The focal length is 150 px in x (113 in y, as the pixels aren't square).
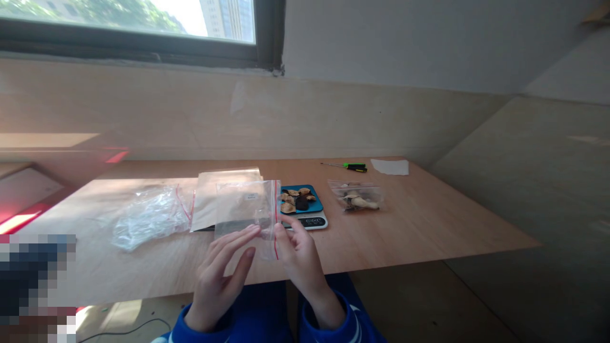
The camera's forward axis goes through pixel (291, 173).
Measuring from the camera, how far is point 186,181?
51.0 centimetres

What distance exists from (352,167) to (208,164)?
59.4 cm

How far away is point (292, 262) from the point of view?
0.191 m

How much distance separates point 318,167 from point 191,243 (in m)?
0.500

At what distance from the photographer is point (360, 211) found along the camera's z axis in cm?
43.8

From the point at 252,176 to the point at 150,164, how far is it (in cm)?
41.7

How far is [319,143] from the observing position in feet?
2.046

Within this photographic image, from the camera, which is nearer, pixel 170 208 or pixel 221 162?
pixel 170 208

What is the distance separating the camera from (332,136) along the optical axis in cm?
60.5

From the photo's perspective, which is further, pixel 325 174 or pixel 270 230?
pixel 325 174

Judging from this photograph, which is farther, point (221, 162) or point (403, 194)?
point (221, 162)

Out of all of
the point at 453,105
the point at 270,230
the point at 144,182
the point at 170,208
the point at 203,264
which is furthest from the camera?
the point at 453,105

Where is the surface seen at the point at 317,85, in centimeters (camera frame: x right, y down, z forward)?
(8.1, -35.7, 46.6)

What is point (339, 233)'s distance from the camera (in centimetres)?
37.9

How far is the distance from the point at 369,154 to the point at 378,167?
0.095 metres

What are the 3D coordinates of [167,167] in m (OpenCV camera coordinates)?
(-0.478, -0.026, 0.588)

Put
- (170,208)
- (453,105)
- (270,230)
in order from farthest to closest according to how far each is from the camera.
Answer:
(453,105) → (170,208) → (270,230)

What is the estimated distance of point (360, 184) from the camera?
0.524 m

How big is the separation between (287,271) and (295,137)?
52.7 centimetres

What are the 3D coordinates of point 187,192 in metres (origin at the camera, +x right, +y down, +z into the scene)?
(-0.312, 0.079, 0.457)

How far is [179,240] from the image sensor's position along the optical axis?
0.343 meters

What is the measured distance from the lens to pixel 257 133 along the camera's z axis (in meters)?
0.553

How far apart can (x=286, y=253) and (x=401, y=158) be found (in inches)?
31.31
